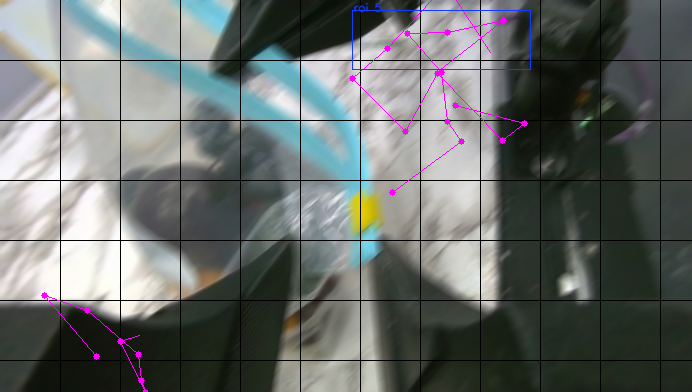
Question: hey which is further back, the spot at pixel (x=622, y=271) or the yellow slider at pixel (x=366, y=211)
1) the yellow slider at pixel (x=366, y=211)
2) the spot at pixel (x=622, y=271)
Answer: 2)

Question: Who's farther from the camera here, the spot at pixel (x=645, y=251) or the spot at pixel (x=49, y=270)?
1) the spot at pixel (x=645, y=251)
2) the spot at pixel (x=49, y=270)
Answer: 2)

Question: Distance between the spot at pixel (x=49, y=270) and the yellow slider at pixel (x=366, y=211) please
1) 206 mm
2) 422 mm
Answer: 2)

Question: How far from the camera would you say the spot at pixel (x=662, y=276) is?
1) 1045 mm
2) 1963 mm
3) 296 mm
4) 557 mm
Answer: 3)

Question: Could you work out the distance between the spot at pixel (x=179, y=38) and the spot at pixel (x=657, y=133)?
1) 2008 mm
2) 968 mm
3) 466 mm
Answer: 3)

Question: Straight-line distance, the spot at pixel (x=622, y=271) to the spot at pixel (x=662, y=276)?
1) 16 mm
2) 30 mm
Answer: 2)

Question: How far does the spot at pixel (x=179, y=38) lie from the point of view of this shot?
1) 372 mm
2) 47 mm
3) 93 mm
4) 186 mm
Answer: 4)

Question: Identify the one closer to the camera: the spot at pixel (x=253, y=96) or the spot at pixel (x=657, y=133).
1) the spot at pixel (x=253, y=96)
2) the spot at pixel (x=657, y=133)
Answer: 1)

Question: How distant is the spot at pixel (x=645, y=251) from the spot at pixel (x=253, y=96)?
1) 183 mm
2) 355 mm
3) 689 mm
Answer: 2)

